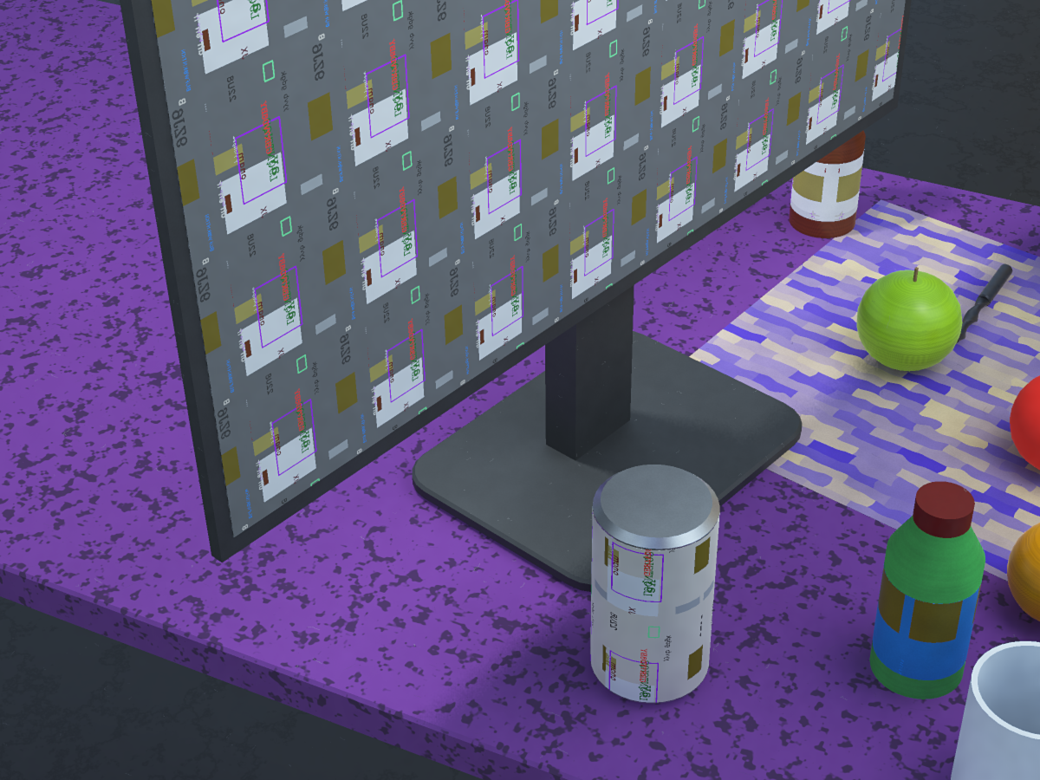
<question>Estimate the distance from the camera to the bottle at (928, 595). Measure in mm. Digits only.</question>
<answer>912</answer>
<question>For this image, determine the depth of the monitor at (473, 235). Measure in mm. Digits only.</question>
<answer>915</answer>
<question>How far into the scene is the can at (653, 582), counting from the camera, in mm? Digits only.</question>
<answer>898</answer>
<question>Between the point at (3, 604) and the point at (581, 226), which is further from where the shot was taken?</question>
<answer>point at (3, 604)</answer>
<question>Of the point at (331, 190) and the point at (709, 416), which has the smaller depth?</question>
<answer>point at (331, 190)</answer>
